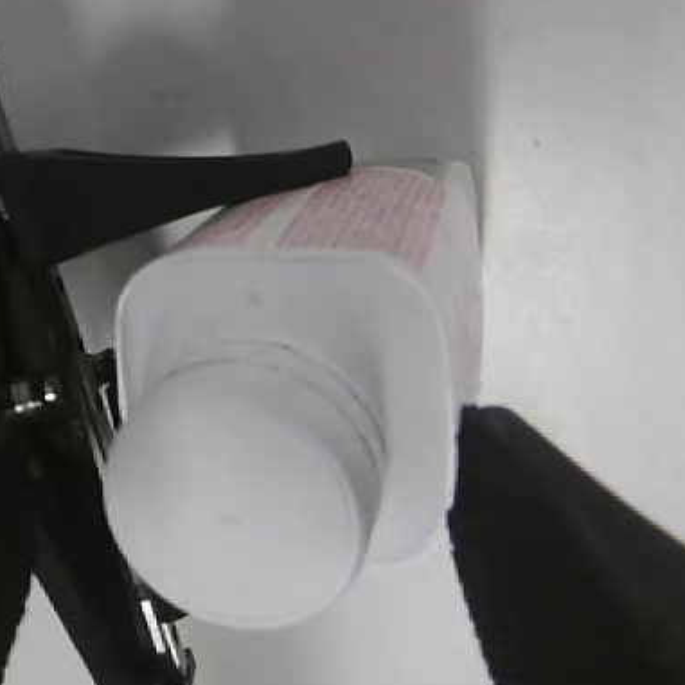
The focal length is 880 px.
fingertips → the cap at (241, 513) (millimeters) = 8
